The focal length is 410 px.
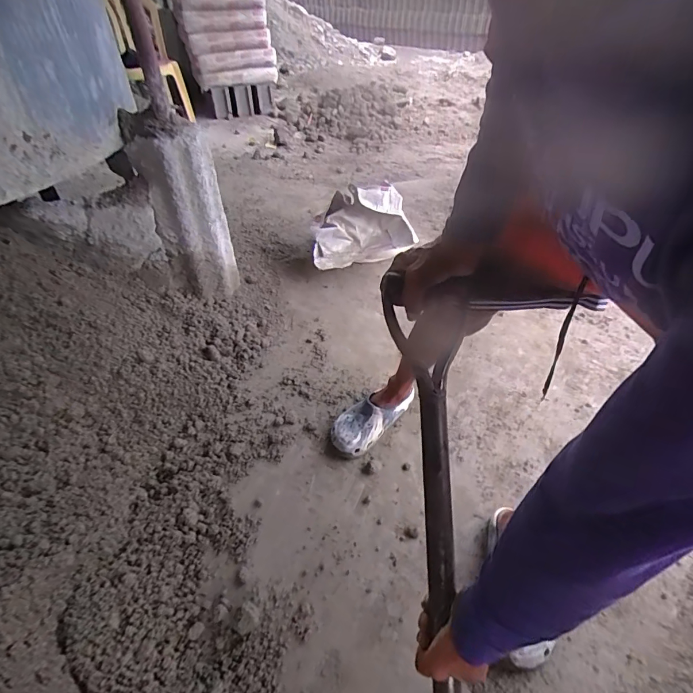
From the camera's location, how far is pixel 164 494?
858 mm

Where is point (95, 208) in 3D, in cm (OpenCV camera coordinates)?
(-67.2, -36.8, 109.1)

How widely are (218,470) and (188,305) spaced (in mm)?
568

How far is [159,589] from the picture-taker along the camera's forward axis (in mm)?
736

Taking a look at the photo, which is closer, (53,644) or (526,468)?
(53,644)

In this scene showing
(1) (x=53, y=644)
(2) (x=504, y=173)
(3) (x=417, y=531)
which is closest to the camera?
(2) (x=504, y=173)

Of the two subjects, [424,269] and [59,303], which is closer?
[424,269]

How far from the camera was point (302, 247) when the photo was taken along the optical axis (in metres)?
1.752

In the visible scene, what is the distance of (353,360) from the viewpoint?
124.1 centimetres

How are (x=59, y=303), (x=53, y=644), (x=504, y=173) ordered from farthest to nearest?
1. (x=59, y=303)
2. (x=53, y=644)
3. (x=504, y=173)

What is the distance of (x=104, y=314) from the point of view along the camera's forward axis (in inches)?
40.79

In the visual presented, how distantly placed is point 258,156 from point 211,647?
259.3 centimetres

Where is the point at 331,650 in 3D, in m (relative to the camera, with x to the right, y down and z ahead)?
(-0.026, 0.533, 0.716)

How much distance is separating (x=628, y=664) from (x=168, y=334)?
123.5 cm

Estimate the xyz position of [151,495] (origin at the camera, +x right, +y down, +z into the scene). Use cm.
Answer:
(-41.7, 32.0, 87.6)

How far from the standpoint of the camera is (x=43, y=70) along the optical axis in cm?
86.9

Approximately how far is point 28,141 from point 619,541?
3.900 ft

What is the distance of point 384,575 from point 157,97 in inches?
49.47

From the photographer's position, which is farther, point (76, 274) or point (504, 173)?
point (76, 274)

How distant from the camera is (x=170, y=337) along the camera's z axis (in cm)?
115.3

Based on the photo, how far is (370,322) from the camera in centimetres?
136.4

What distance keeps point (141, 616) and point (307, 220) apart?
1.651 meters

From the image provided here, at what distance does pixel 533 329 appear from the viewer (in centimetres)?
135.0
